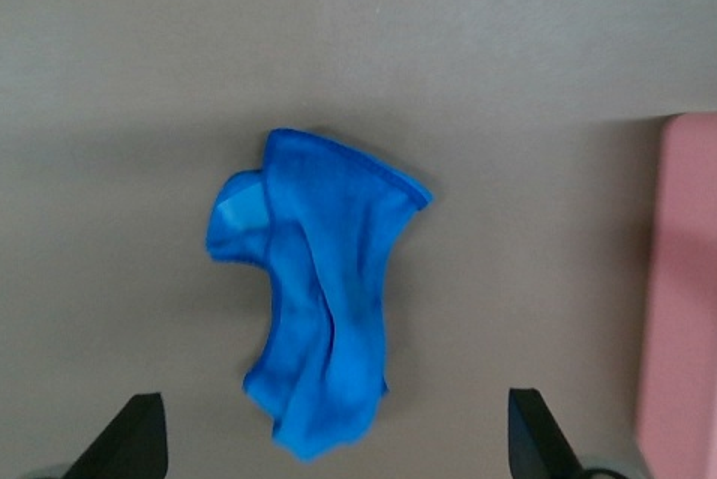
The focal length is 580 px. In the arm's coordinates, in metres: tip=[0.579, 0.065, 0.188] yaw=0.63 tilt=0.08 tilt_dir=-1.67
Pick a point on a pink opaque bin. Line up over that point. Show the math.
Pink opaque bin: at (701, 278)
Spot straight below the gripper: (368, 246)
Gap right in the picture ≈ 0.162 m
Gap up in the picture ≈ -0.005 m
Picture right, in the arm's axes = (cos(yaw), sin(yaw)) = (cos(0.63), sin(0.63)) = (0.808, 0.589)
Picture up, in the arm's axes = (-sin(yaw), cos(yaw)) = (-0.589, 0.808)
Move = gap right × picture right + gap up × picture up = 0.162 × (0.808, 0.589) + (-0.005) × (-0.589, 0.808) = (0.134, 0.091) m
Goal = tip + move = (0.579, 0.065) + (0.134, 0.091) = (0.713, 0.156) m
Length of the move = √(0.134² + 0.091²) = 0.162 m
Lined up already (within 0.02 m)? 0.162 ≥ 0.02, so no
